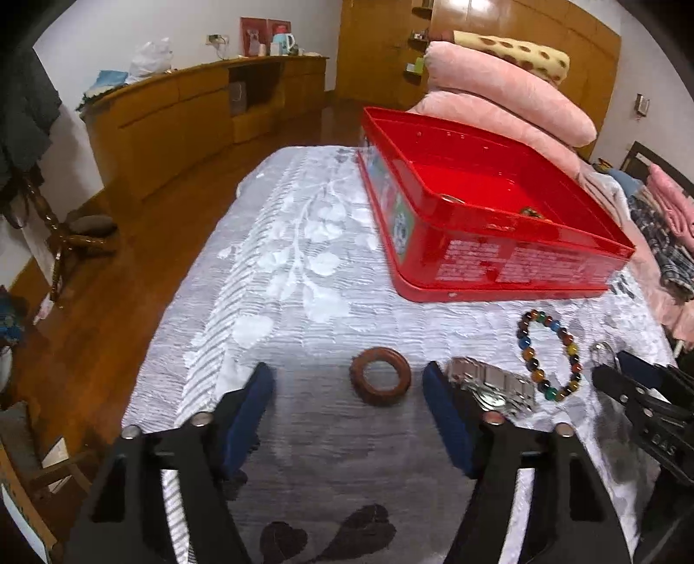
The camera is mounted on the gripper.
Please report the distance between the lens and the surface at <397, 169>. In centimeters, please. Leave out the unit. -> 14.3
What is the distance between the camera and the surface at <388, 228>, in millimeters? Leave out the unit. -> 170
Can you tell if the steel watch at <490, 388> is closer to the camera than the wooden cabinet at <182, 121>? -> yes
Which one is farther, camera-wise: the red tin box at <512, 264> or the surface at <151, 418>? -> red tin box at <512, 264>
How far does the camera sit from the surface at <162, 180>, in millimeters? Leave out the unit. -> 1043
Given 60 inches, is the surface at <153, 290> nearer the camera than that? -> yes
